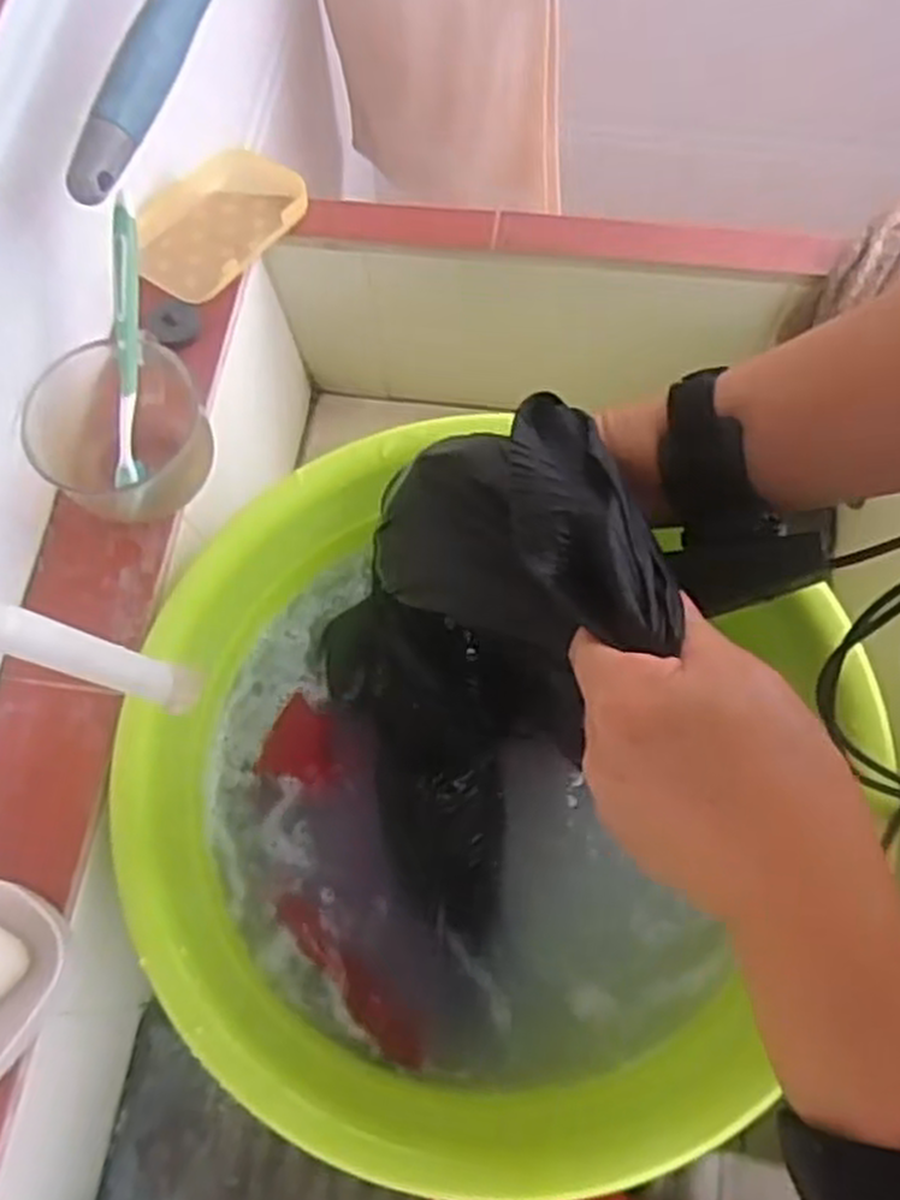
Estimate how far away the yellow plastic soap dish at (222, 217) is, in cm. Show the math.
Edge pixels: (145, 281), (286, 167)
Real size across the line of sight: about 13.1 cm
Apparent size = sqrt((286 - 145)^2 + (281 - 167)^2) = 181 px
Focal length: about 930 px
Depth = focal length * real size / apparent size = 930 * 13.1 / 181 = 67.3 cm
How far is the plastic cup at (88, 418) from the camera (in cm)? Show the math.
Edge pixels: (20, 429), (211, 429)
Real size across the line of sight: about 12.0 cm
Apparent size = 211 - 20 = 191 px
Depth = focal length * real size / apparent size = 930 * 12.0 / 191 = 58.4 cm
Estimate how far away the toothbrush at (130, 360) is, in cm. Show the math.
Edge pixels: (125, 200), (129, 488)
Real size across the line of sight: about 17.2 cm
Apparent size = sqrt((129 - 125)^2 + (488 - 200)^2) = 288 px
Depth = focal length * real size / apparent size = 930 * 17.2 / 288 = 55.5 cm
